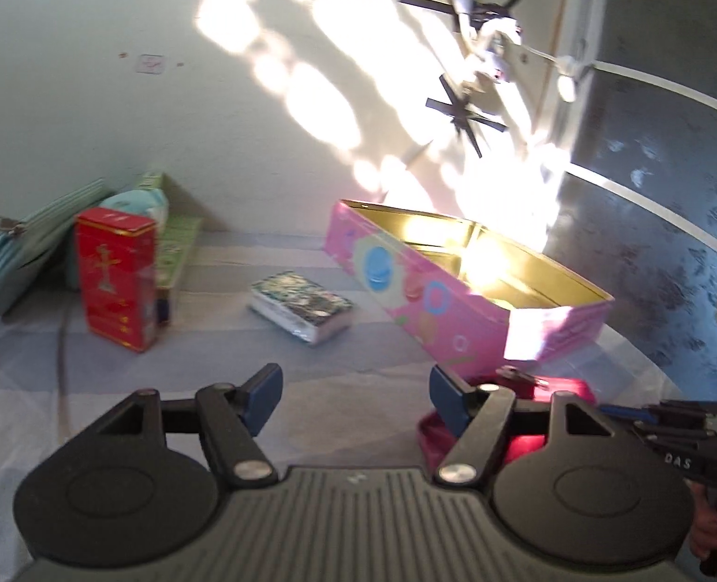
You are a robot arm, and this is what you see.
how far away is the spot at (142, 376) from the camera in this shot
186 millimetres
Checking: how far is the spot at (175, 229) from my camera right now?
336 millimetres
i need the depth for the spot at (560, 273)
477 millimetres
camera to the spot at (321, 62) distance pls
403 millimetres
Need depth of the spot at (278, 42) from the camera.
361 millimetres
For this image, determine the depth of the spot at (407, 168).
565 millimetres
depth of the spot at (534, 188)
707 millimetres
